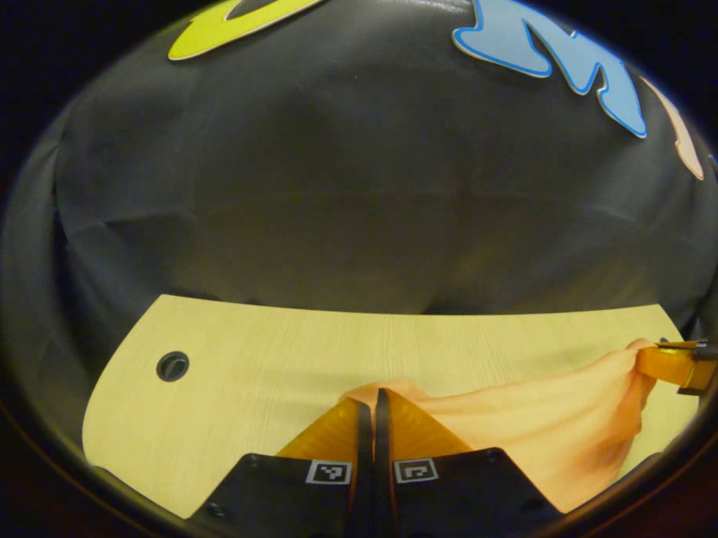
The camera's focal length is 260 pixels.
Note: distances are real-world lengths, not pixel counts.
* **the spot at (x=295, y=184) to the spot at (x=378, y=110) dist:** 12 cm.
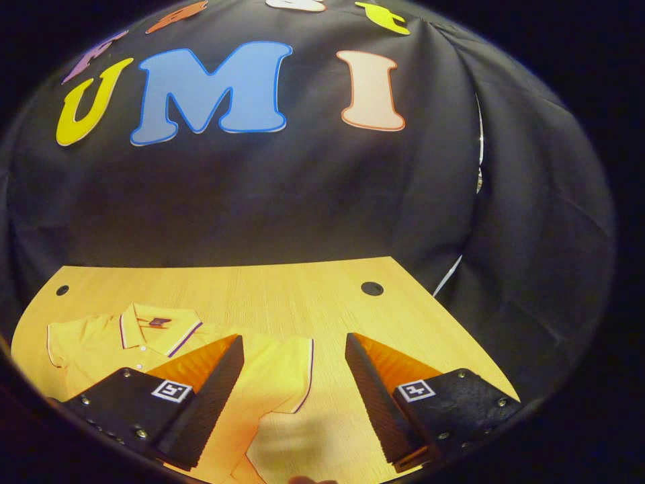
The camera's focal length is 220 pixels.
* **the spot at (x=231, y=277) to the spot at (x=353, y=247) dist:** 34 cm.
